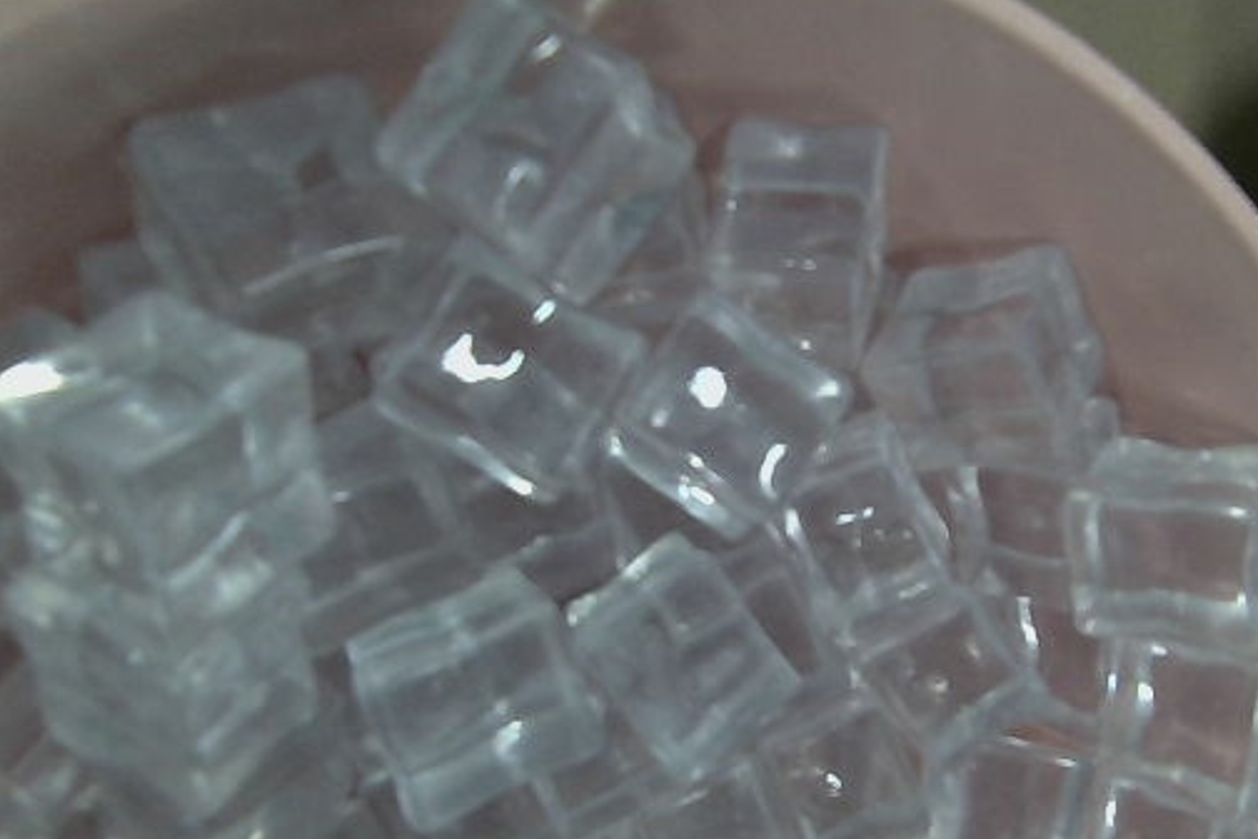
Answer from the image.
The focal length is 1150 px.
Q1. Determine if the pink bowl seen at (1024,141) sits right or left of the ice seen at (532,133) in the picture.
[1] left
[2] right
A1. 2

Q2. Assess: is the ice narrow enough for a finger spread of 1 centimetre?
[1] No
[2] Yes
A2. 1

